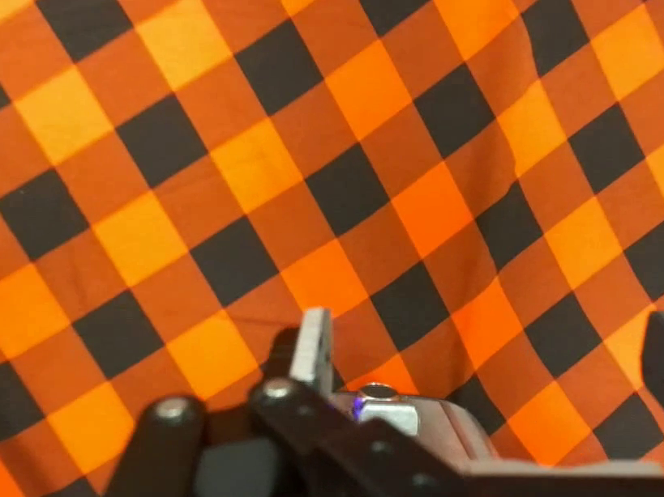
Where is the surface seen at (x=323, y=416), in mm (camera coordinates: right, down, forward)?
(-2, 31, 108)

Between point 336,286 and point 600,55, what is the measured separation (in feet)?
0.717

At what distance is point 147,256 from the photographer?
0.365 m

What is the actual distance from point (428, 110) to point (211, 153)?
133 millimetres

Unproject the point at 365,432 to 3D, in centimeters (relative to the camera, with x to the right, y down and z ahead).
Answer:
(0.5, 3.0, 9.6)

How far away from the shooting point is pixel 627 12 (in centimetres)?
36.2

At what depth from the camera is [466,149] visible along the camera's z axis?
365 millimetres

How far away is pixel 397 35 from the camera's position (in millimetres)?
359

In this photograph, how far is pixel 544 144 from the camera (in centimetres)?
36.6

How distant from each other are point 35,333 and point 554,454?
333 mm

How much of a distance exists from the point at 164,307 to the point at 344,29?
0.199 m

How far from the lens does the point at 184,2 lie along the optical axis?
35.5 centimetres

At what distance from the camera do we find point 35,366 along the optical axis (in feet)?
1.203

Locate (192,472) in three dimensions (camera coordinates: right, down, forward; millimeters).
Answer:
(-22, 36, 95)

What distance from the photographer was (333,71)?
36.0 cm

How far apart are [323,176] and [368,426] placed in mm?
276

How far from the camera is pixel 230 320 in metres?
0.368

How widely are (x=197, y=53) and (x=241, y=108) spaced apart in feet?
0.128
